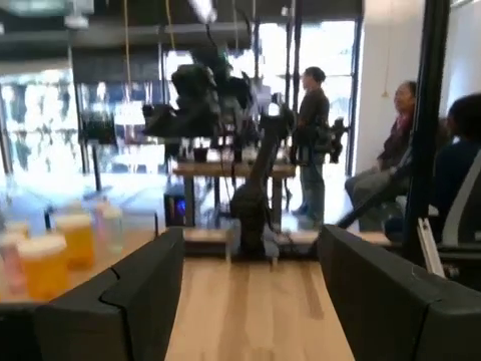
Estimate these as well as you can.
the white cap at (47, 245) left/right from fingers:
Left 19.0cm
the small pink bottle at (9, 239) left/right of gripper:
Left
the white cap at (47, 245) vertical misalignment, end effector frame:
Down 11.9cm
gripper approach distance the white cap at (47, 245):
19.5cm
viewer distance to the small pink bottle at (9, 239):
36.8cm
